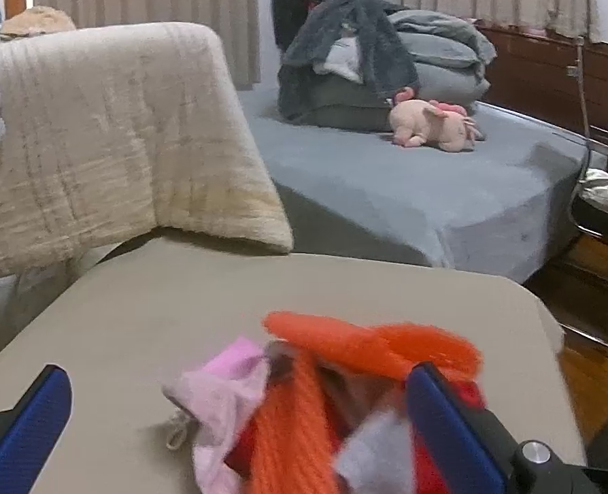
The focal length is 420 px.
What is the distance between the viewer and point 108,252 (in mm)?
528

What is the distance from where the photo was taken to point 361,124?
1490 mm

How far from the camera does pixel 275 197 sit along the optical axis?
538mm

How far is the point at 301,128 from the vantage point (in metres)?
1.464

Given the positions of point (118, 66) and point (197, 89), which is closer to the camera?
point (118, 66)

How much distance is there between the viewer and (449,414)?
0.095 meters

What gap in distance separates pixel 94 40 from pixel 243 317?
0.355 m

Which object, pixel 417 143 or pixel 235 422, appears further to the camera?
pixel 417 143

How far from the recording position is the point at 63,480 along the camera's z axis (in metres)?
0.237

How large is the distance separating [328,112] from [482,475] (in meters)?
1.568

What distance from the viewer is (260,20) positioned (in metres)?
2.575

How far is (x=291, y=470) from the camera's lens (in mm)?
199

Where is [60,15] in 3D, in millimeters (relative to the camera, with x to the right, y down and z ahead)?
(-379, -381, 514)

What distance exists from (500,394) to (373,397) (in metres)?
0.185

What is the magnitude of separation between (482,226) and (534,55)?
1.934 meters

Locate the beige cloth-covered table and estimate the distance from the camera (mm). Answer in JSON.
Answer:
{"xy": [116, 328], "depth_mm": 398}

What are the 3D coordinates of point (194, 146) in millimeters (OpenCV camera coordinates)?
(-136, -127, 500)

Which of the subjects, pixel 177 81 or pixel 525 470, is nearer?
pixel 525 470
